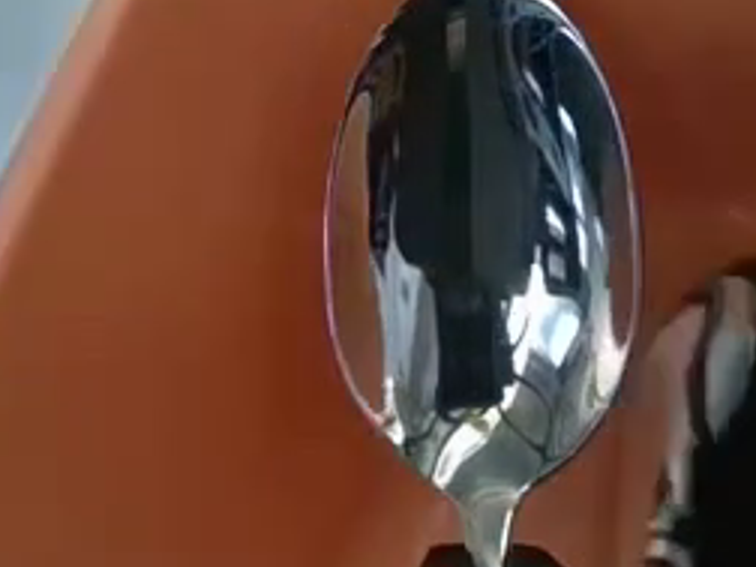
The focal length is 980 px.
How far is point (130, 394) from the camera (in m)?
0.10
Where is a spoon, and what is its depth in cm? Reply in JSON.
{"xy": [481, 259], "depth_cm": 9.9}
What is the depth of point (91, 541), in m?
0.11
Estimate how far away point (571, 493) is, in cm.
13.3
